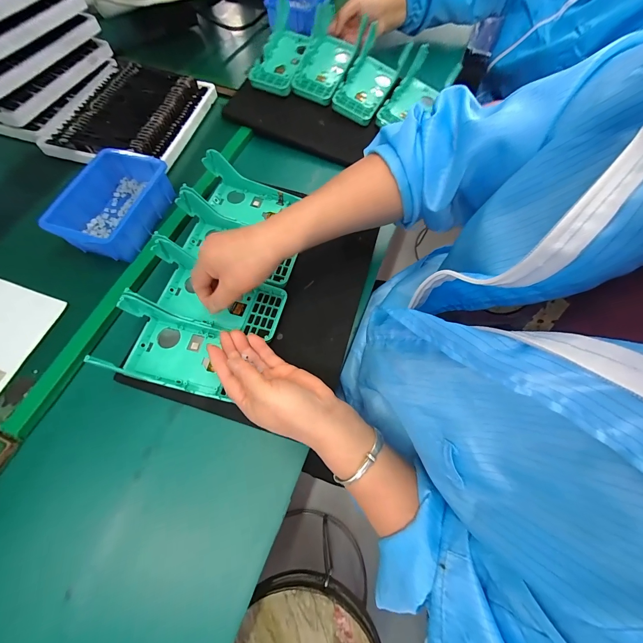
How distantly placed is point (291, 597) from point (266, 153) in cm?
73.7

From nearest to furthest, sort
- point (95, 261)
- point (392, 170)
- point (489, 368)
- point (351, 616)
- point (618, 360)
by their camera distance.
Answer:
1. point (618, 360)
2. point (489, 368)
3. point (392, 170)
4. point (95, 261)
5. point (351, 616)

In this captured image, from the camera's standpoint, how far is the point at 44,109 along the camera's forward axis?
471 millimetres

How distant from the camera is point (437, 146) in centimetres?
28.1

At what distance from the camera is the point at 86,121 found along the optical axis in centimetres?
46.4

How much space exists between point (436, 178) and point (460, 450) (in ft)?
0.82

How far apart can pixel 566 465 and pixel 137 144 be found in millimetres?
609

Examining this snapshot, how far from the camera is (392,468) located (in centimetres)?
25.9

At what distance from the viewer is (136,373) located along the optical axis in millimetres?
332

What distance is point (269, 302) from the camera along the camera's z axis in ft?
1.26

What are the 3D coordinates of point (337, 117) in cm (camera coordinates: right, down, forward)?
(2.8, -35.5, 50.8)

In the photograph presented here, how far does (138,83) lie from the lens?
1.652 ft

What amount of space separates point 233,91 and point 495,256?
0.58 meters

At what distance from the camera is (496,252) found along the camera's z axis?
236 mm

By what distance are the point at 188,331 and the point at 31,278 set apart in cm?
22.4

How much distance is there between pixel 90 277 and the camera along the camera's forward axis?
15.11 inches

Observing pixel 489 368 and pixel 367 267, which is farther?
pixel 367 267

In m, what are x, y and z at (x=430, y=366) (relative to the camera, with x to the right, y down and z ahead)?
(0.083, 0.035, 0.222)

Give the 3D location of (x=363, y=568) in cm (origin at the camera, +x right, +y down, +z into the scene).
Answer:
(12.4, 72.0, 85.3)

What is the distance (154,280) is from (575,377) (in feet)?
1.42

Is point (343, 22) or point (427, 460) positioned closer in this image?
point (427, 460)

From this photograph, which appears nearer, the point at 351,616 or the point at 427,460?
the point at 427,460

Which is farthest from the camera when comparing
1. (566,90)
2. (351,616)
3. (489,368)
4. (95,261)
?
(351,616)
